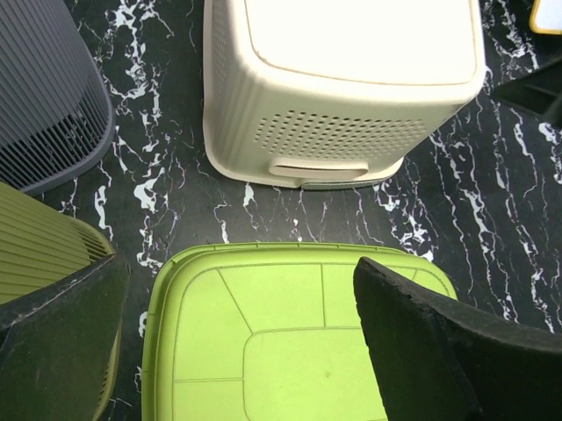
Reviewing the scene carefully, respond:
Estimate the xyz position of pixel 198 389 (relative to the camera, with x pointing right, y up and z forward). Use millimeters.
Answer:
(-75, -163, 336)

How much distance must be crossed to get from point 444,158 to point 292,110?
0.316 meters

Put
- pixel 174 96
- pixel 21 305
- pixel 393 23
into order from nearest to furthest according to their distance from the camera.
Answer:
pixel 21 305 → pixel 393 23 → pixel 174 96

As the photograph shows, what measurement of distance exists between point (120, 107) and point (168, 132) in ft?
0.226

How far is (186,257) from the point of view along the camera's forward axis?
408mm

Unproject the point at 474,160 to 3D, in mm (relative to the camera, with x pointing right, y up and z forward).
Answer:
(278, 73, 576)

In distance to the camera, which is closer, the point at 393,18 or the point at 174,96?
the point at 393,18

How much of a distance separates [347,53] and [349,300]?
233 millimetres

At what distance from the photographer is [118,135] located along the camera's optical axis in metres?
0.456

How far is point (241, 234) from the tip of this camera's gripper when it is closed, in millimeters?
317

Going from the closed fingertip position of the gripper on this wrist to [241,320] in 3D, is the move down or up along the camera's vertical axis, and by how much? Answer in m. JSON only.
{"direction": "down", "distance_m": 0.085}

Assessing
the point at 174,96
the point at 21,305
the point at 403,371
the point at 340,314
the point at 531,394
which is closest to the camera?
the point at 531,394

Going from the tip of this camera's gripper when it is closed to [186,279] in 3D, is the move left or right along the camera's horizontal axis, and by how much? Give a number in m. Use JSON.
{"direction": "left", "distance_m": 0.075}

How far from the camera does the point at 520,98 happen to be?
419 mm

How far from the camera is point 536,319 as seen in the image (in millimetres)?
532

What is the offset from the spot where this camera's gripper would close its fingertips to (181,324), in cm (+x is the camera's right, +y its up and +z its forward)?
(-7.7, -8.7, 19.7)

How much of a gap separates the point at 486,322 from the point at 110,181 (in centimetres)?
43.5

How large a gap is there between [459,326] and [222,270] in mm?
301

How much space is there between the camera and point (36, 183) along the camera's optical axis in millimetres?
404

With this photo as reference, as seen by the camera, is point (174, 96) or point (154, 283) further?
point (174, 96)

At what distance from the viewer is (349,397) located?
1.206 ft

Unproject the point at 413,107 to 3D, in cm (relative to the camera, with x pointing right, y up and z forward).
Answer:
(11.4, 9.0, 34.3)

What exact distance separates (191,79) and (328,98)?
254mm

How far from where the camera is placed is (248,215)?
0.472 m

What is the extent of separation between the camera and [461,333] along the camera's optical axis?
83 mm

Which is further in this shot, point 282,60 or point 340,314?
point 340,314

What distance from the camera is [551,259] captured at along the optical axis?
0.563 meters
